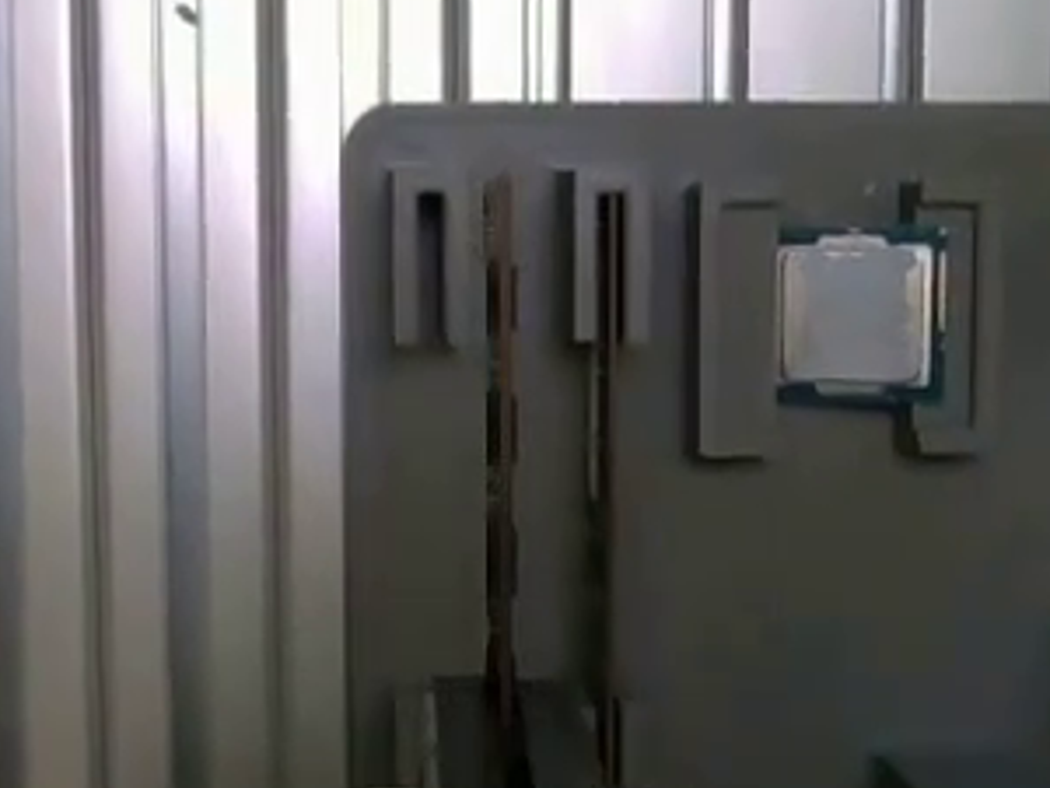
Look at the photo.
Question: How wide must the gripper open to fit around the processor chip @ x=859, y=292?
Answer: 3.4 centimeters

